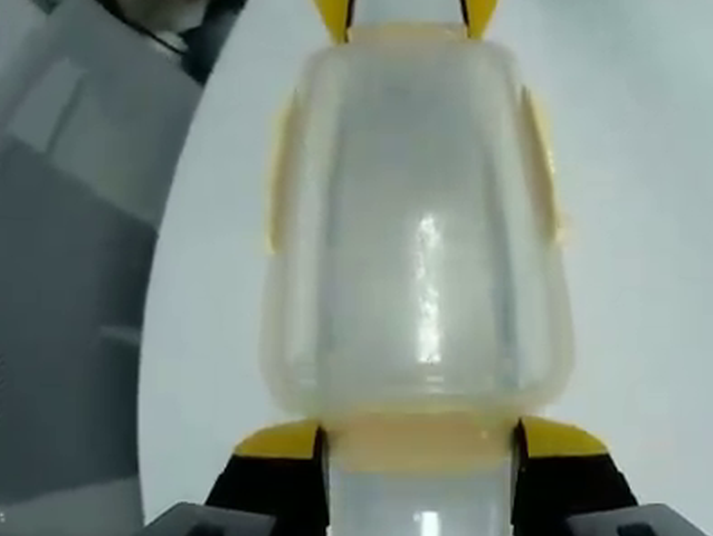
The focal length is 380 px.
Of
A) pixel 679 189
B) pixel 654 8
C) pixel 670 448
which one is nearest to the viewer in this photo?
pixel 670 448

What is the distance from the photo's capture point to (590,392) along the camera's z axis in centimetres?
18.1

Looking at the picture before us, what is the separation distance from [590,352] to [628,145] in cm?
16.1

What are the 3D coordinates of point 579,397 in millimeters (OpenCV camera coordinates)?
(123, 77, 182)

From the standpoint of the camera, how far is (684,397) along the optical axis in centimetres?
16.4

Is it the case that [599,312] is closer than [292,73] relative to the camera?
Yes

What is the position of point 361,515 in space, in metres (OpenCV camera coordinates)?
(-0.003, 0.140, 0.185)

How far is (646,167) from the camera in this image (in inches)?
8.46

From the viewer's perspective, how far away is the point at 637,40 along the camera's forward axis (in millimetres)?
254

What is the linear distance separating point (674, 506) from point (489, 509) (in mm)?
127

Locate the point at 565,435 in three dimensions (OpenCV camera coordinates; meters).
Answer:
(0.053, 0.046, 0.084)

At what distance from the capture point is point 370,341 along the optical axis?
6.53 inches

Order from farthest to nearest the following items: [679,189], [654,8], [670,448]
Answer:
[654,8]
[679,189]
[670,448]

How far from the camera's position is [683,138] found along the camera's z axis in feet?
0.707

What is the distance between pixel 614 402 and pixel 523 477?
154 millimetres

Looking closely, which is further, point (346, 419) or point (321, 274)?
point (321, 274)

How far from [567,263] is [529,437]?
15.3 cm

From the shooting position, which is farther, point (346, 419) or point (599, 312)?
point (599, 312)

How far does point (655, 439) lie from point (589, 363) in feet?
0.234

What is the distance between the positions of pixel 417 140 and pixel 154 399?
0.235 m

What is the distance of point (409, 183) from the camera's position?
0.599 ft

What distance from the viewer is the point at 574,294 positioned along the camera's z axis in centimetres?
20.1

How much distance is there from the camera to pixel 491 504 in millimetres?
174
